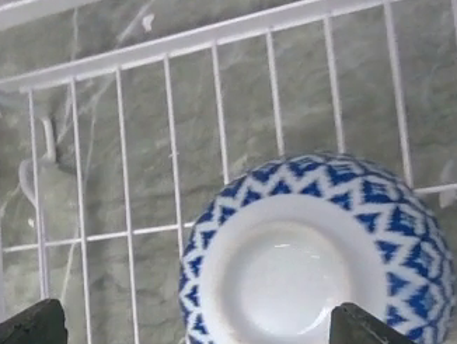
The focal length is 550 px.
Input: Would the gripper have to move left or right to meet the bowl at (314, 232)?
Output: right
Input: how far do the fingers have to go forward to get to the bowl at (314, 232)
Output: about 44 mm
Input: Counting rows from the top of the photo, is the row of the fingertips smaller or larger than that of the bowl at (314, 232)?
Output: larger
